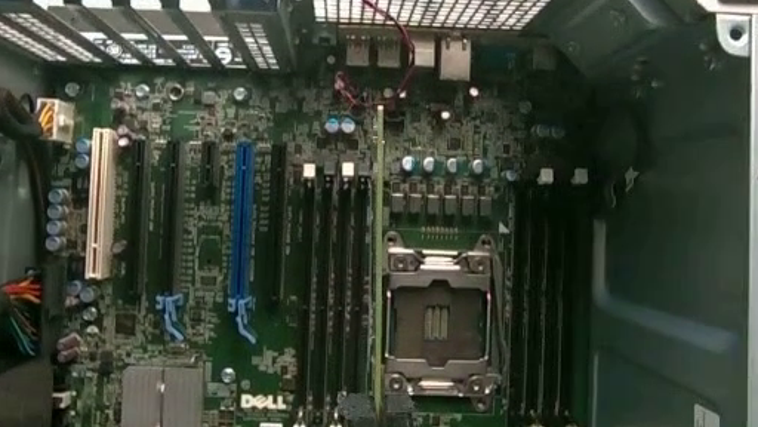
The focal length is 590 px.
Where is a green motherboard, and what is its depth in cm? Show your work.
Position in the image: (282, 199)
Edge pixels: (67, 300), (587, 274)
Span in pixels = sqrt((587 - 67)**2 + (300 - 274)**2) = 521 px
True span ~ 30.5 cm
Depth = focal length * true span / span in pixels = 590 * 30.5 / 521 = 34.5 cm
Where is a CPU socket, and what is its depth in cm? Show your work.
Position in the image: (440, 303)
Edge pixels: (442, 251), (442, 395)
Span in pixels = 395 - 251 = 144 px
True span ~ 8.3 cm
Depth = focal length * true span / span in pixels = 590 * 8.3 / 144 = 34.0 cm
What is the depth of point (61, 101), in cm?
33.1
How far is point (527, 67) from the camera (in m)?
0.351
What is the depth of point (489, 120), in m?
0.351
